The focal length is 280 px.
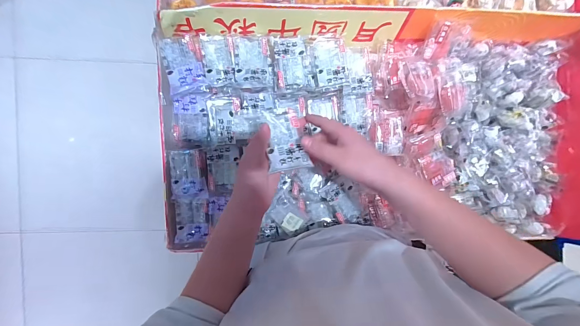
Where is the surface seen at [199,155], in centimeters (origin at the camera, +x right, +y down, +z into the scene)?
(-17.1, -1.4, 52.8)

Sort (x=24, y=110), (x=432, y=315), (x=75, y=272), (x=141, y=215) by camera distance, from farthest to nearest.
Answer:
(x=141, y=215)
(x=75, y=272)
(x=24, y=110)
(x=432, y=315)

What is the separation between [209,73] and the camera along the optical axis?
0.519 meters

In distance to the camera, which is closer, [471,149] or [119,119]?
[471,149]

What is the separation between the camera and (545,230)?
62.5cm

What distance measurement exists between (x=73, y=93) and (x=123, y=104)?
0.852 ft

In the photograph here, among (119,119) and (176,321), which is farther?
(119,119)

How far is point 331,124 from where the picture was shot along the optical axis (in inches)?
16.13

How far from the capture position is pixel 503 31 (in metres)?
0.571

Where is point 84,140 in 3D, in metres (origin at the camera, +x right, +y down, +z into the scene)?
(-1.191, -0.132, 1.628)

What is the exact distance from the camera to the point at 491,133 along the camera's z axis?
596 mm

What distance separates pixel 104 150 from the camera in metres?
1.723

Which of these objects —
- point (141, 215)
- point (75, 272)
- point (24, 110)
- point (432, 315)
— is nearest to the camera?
point (432, 315)

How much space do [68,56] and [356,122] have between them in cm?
169.7

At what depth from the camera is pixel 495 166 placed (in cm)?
61.2

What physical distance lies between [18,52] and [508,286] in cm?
198.1

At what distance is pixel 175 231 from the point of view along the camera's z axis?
0.549 meters

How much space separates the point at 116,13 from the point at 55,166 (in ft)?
2.992

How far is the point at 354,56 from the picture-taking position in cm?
54.8

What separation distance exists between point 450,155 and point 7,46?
1900 millimetres

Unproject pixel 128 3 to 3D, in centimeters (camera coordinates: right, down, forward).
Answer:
(-92.1, -91.0, 159.7)

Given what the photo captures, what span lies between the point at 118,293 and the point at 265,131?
6.182 feet

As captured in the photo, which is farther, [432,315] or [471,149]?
[471,149]
